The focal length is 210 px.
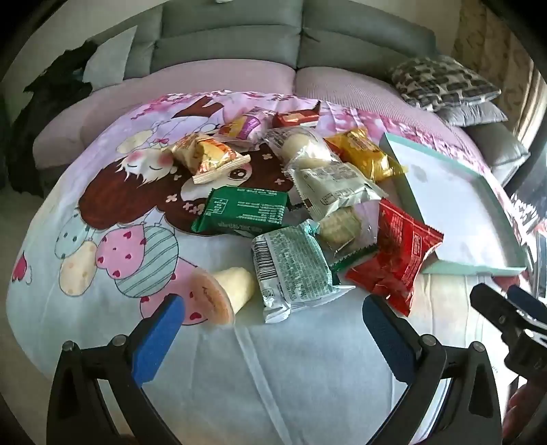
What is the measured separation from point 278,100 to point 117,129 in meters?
0.334

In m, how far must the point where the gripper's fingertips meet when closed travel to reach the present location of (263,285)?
0.012

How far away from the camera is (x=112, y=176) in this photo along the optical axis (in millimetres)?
215

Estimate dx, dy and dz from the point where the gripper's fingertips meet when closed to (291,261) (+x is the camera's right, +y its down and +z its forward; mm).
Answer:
(13, -16, 18)

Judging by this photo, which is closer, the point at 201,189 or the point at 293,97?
the point at 201,189

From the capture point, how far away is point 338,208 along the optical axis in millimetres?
191

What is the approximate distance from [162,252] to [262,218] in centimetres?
9.5

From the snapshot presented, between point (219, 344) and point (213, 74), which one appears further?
point (213, 74)

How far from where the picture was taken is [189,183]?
22.2 centimetres

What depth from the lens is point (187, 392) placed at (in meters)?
0.110

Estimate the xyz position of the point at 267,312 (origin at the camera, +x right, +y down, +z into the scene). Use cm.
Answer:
(-0.3, 5.4, 14.0)

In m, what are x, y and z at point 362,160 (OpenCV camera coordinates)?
(0.103, -0.086, 0.215)

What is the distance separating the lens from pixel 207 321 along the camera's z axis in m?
0.143

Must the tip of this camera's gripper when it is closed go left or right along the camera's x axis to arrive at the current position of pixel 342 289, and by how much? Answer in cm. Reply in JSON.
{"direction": "right", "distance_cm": 5.0}

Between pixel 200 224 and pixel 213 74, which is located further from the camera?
pixel 213 74

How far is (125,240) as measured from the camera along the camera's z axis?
172 millimetres

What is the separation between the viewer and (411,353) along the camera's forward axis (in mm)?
58

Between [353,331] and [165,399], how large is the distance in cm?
15.4

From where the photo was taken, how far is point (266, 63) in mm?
662

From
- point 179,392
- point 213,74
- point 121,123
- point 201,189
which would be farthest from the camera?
point 213,74

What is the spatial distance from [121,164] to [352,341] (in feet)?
1.124

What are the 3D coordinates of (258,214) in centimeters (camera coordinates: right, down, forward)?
(-1.1, -1.8, 17.3)

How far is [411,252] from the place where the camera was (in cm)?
13.6

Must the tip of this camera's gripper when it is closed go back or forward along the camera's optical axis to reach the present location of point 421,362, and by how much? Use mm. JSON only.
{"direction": "back", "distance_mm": 78}

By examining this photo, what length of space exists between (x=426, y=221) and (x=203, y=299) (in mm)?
261

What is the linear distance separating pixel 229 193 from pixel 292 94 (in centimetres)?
50.6

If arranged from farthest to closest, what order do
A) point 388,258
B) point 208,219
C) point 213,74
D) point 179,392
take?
1. point 213,74
2. point 208,219
3. point 388,258
4. point 179,392
